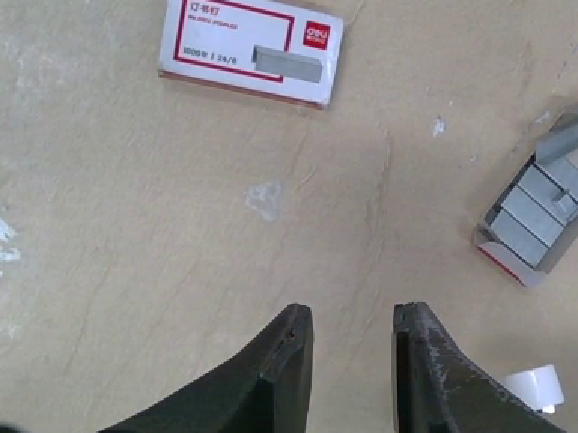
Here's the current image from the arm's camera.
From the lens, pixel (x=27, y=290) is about 278 mm away.
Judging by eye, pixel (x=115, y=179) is 276 mm from the camera.
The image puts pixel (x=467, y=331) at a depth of 307 mm.
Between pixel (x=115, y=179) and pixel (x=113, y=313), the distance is 56 mm.
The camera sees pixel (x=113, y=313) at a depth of 283 mm.
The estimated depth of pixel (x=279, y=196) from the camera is 286 mm.
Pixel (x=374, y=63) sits 283 mm from the camera.
